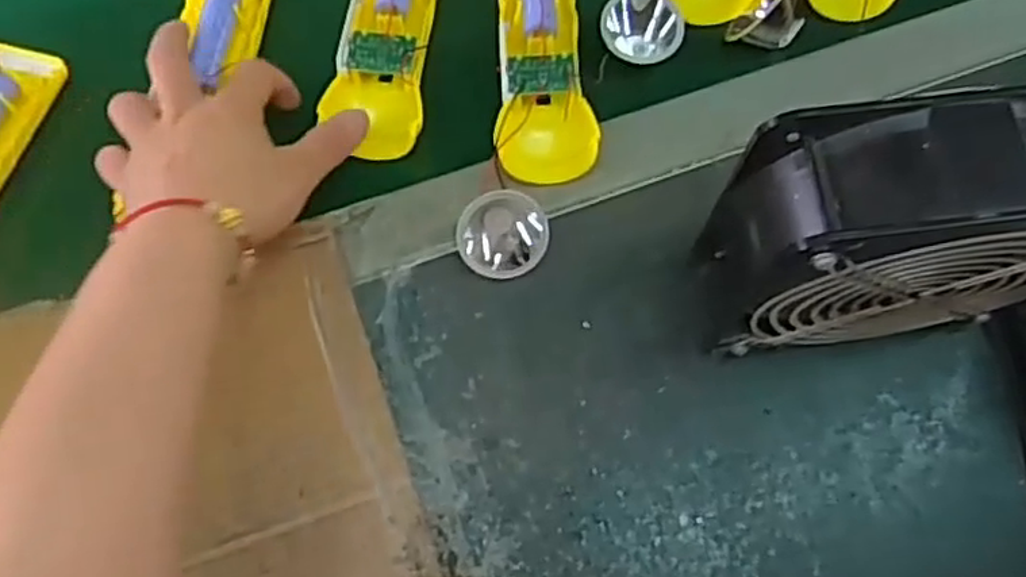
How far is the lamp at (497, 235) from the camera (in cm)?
43.8
